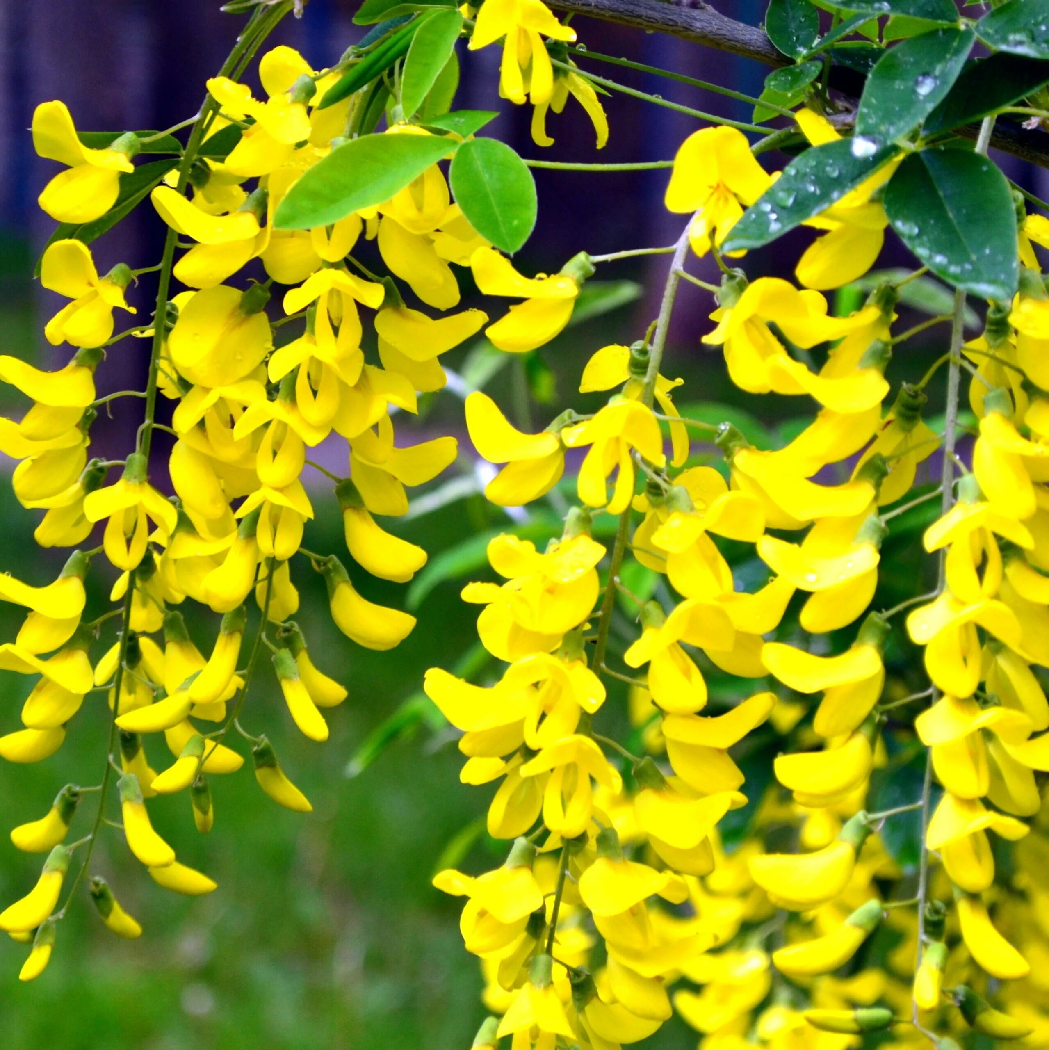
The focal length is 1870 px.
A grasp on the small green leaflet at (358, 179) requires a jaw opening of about 0.013 m.
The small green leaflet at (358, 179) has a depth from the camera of 0.352 m.
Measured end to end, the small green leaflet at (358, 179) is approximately 0.036 m.
